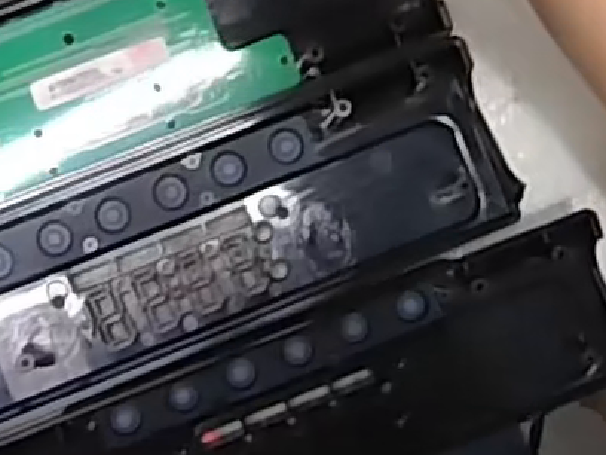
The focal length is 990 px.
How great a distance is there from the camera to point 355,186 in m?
0.354

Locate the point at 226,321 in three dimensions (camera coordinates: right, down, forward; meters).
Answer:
(-0.027, 0.033, 0.348)

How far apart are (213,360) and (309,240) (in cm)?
5.5

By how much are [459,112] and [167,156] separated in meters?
0.106

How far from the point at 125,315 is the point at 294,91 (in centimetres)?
9.9

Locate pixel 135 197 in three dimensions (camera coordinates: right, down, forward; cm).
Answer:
(-5.9, -1.1, 34.5)

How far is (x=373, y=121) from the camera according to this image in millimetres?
354

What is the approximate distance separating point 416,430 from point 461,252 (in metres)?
0.068

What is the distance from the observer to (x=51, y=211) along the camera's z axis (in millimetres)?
341

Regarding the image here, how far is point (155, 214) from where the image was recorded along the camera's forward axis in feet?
1.138

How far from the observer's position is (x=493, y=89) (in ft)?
1.194

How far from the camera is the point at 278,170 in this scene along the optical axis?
0.352m

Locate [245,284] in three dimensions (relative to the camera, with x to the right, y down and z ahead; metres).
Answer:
(-0.020, 0.020, 0.349)

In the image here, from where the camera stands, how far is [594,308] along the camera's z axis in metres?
0.362

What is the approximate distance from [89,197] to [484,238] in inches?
5.57

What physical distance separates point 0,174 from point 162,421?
10.3 centimetres

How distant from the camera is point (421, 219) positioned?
355 mm

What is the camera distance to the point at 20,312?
34.1 centimetres
